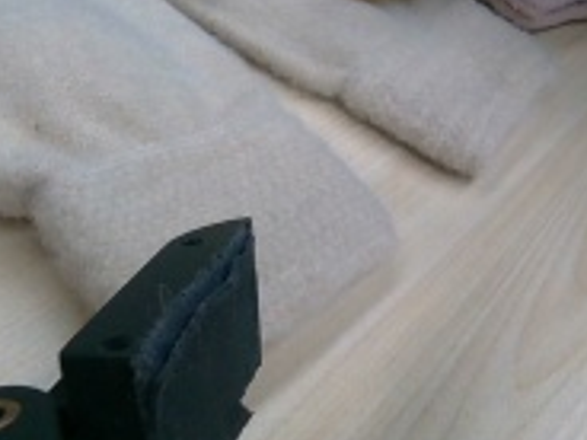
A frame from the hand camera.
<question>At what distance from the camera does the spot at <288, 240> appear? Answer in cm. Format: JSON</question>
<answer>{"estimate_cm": 17.1}</answer>
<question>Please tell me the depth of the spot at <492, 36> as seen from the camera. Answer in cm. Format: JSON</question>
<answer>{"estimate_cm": 25.1}</answer>
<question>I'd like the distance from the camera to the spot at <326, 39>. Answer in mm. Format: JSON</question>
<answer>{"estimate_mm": 226}</answer>
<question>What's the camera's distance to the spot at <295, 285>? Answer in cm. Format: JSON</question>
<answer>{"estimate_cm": 16.6}</answer>
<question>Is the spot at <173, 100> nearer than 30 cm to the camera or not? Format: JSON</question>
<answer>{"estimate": true}</answer>
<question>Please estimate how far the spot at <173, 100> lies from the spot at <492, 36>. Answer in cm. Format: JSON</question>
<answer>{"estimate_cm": 12.8}</answer>
